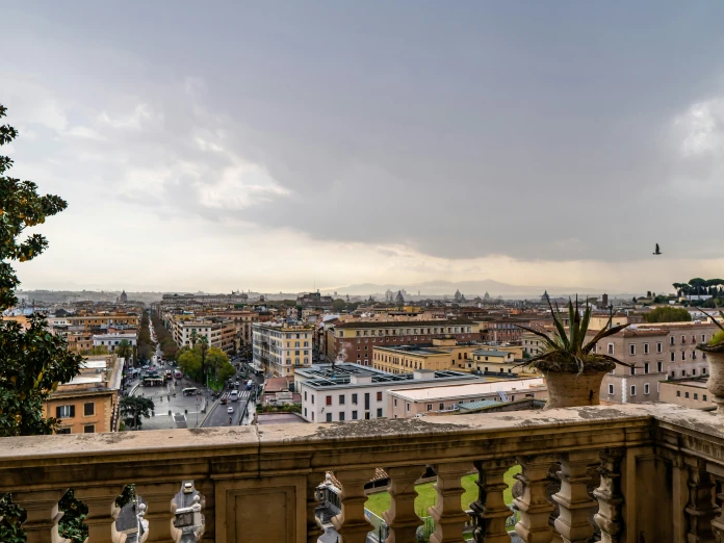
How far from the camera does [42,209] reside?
7.89 metres

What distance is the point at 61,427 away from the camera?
93.7 ft

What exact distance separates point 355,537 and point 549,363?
8.15 ft

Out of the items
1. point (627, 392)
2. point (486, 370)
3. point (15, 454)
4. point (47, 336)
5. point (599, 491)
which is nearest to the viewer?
point (15, 454)

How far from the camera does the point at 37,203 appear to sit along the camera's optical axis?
7804 mm

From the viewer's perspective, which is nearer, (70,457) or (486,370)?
(70,457)

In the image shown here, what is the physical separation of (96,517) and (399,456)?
4.68 feet

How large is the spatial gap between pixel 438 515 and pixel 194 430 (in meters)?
1.34

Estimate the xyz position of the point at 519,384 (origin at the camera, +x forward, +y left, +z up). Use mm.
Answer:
(44694, -13777, -9860)

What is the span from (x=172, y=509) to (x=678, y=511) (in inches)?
108

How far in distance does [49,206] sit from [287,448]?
7.56 meters

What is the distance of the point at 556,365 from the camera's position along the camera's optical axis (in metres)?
4.35

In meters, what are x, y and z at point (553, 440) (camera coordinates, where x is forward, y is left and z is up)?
(2.81, -1.06, -0.93)

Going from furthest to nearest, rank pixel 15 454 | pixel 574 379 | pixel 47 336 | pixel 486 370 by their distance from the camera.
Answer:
1. pixel 486 370
2. pixel 47 336
3. pixel 574 379
4. pixel 15 454

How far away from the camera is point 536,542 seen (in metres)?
2.83

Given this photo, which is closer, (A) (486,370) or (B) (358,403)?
(B) (358,403)

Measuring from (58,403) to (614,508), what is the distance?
33.1 meters

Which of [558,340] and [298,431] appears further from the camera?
[558,340]

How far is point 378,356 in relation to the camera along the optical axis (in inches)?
3028

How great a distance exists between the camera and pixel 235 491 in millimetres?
2449

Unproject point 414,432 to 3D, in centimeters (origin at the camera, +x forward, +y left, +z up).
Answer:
(258, -26, -81)

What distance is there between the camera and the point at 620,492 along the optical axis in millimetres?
3013

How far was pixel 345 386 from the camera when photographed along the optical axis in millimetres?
47808
